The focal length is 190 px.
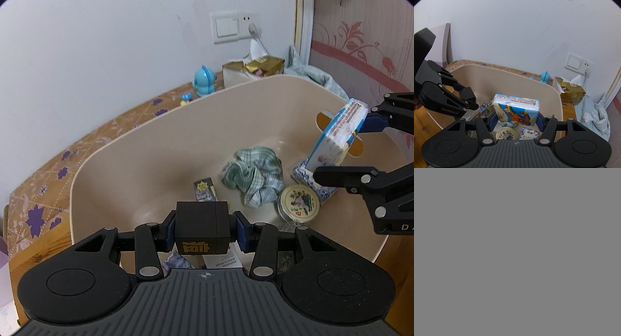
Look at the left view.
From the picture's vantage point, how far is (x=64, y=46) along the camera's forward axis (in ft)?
0.77

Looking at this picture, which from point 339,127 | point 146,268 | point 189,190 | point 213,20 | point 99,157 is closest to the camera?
point 146,268

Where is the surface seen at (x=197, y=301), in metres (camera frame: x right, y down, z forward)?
(-0.003, 0.039, 0.047)

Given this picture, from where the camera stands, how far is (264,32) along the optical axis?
0.49 meters

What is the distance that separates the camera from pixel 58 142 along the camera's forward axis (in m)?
0.35

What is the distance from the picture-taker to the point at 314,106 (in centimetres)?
22.1

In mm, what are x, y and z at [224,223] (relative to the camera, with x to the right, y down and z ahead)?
(12, 36, 125)

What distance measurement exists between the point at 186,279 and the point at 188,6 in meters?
0.50

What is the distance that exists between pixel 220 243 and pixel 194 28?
46.9cm

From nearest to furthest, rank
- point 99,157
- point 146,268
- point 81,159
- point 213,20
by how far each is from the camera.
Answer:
point 146,268
point 99,157
point 81,159
point 213,20

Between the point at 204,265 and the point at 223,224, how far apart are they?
8.8cm

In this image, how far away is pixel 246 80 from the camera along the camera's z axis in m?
0.37

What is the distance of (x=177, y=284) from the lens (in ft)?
0.18

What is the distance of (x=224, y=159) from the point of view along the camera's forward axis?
0.887ft

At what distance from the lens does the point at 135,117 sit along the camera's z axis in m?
0.40

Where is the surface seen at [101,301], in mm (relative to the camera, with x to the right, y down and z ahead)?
(-32, 39, 41)

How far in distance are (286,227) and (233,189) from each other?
0.08 meters

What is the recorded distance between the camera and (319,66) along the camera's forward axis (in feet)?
1.94

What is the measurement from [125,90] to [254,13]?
0.43 m

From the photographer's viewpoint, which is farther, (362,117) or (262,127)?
(262,127)

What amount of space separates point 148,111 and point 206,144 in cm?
23.8

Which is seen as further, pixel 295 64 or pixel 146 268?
pixel 295 64
